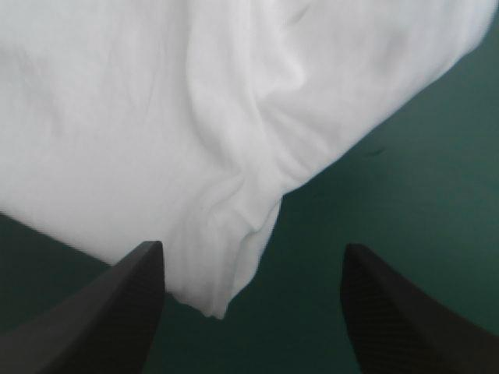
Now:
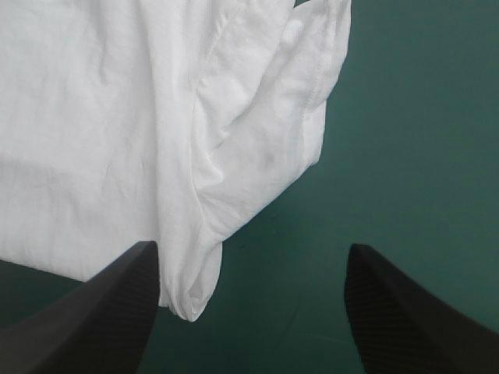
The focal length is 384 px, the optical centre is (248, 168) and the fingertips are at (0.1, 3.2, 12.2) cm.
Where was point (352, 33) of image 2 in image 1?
out of view
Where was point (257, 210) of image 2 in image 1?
[358, 139]
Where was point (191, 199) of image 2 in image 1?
[247, 112]
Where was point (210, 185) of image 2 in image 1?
[282, 91]
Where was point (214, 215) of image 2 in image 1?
[284, 145]
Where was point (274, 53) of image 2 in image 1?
out of view
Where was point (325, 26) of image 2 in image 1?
out of view
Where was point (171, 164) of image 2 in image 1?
[217, 45]
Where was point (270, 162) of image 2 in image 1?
[397, 47]
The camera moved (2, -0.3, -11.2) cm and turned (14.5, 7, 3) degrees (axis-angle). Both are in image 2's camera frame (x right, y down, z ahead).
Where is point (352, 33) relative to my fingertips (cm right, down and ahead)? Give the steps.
In image 1: out of view, so can't triangulate
Depth by eye ≈ 28.9 cm
Right of the camera = (x - centre x) * depth / focal length = (352 - 248) * 28.9 / 384 = 7.8 cm
Down from the camera = (y - centre y) * depth / focal length = (33 - 168) * 28.9 / 384 = -10.2 cm
From the fingertips = (right, down, depth) - fingertips = (7.8, -10.2, 28.9) - (0.1, 3.2, 12.2) = (7.7, -13.4, 16.7) cm
Between the fingers? no
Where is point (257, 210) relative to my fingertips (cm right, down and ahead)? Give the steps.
In image 1: (358, 139)
Lens distortion: small
Corrected for the turn = (358, 139) rotated by (-14.5, -7, -3) degrees = (310, 232)
Disparity in x = 310 - 257 = 53 px
Pixels from centre = 310 - 248 = 62 px
Depth = (focal length * move right - pixels from centre * move ahead) / disparity = (384 * 2 - 62 * (-11.2)) / 53 = (768 - (-694.4)) / 53 = 1462.4 / 53 = 27.6 cm
Right of the camera = (x - centre x) * depth / focal length = (257 - 248) * 27.6 / 384 = 0.6 cm
Down from the camera = (y - centre y) * depth / focal length = (210 - 168) * 27.6 / 384 = 3.0 cm
From the fingertips = (right, down, depth) - fingertips = (0.6, 3.0, 27.6) - (0.1, 3.2, 12.2) = (0.5, -0.2, 15.4) cm
Between the fingers? no
